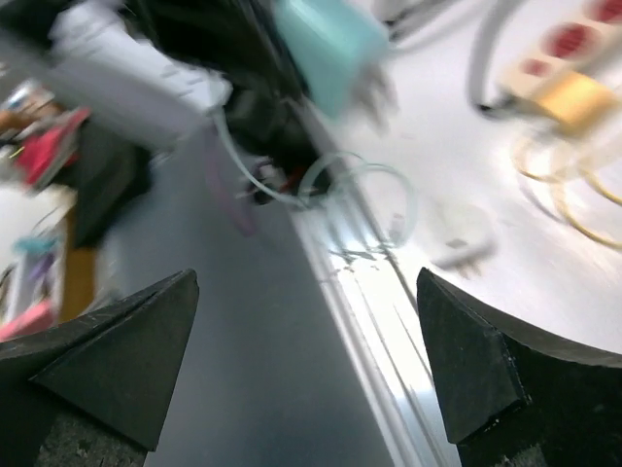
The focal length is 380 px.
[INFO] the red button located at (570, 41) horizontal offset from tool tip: right 0.247m
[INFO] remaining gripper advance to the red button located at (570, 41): 0.295m
